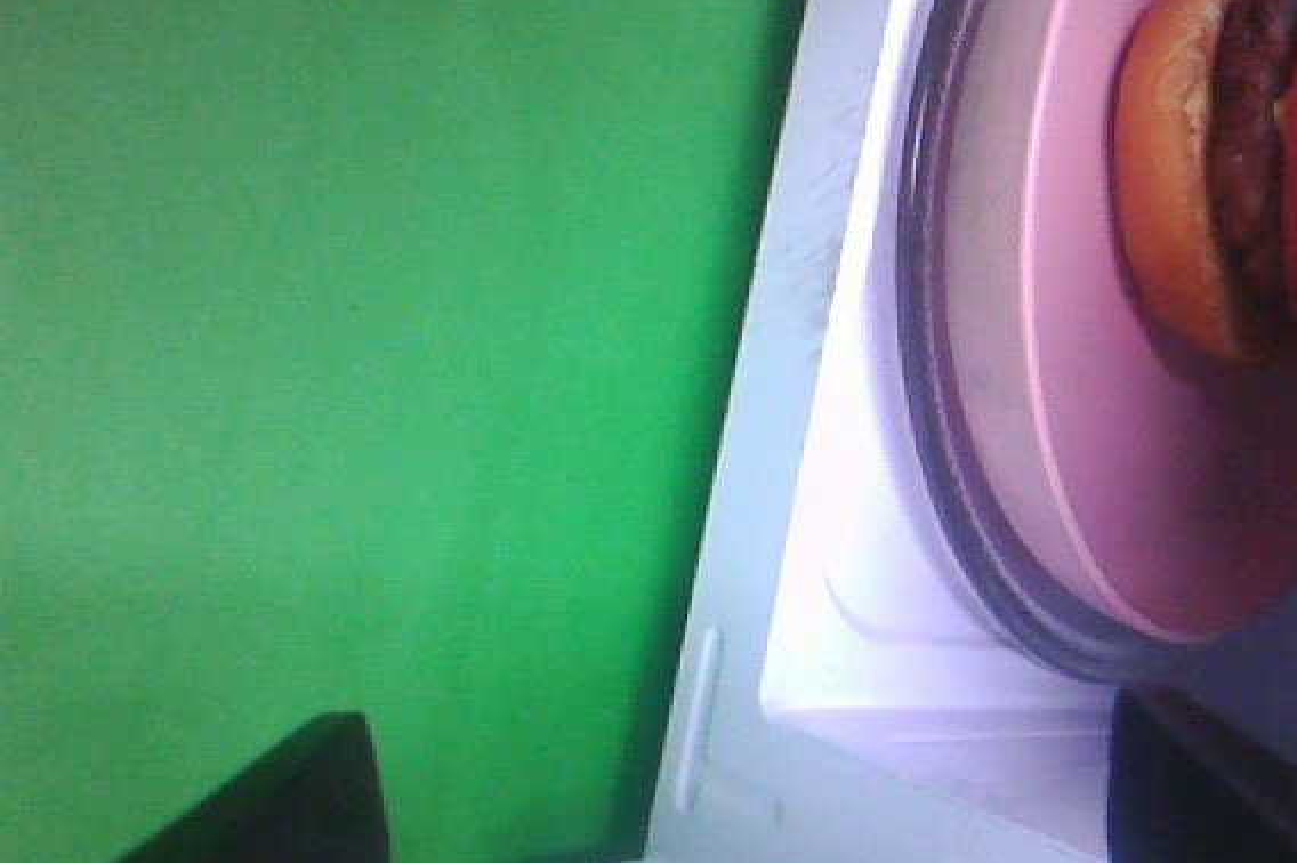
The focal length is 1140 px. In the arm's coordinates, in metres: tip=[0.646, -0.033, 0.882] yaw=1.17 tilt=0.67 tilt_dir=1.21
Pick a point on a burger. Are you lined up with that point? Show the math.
Burger: pixel (1279, 160)
Where the gripper would land if lowered vertically: (281, 459)
Offset right in the image ≈ 0.185 m
Offset up in the image ≈ 0.053 m
Image right, in the arm's axes = (cos(yaw), sin(yaw)) = (cos(1.17), sin(1.17)) = (0.390, 0.921)
Image up, in the arm's axes = (-sin(yaw), cos(yaw)) = (-0.921, 0.390)
Move = offset right × image right + offset up × image up = 0.185 × (0.390, 0.921) + 0.053 × (-0.921, 0.390) = (0.023, 0.191) m
Goal = tip + move = (0.646, -0.033) + (0.023, 0.191) = (0.669, 0.158) m
Length of the move = √(0.023² + 0.191²) = 0.192 m
Lined up (within 0.02 m)? 0.192 ≥ 0.02, so no
